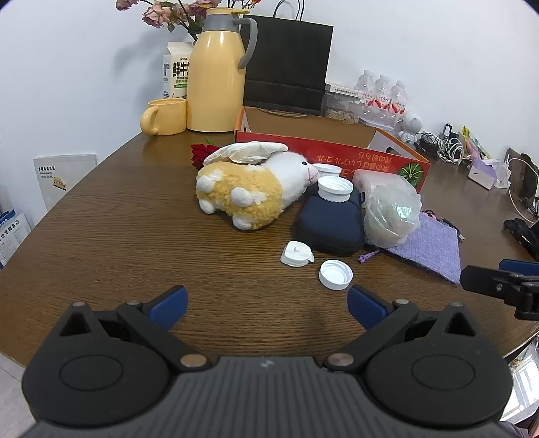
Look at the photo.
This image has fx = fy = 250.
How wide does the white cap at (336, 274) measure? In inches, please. 1.2
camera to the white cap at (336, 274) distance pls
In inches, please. 8.3
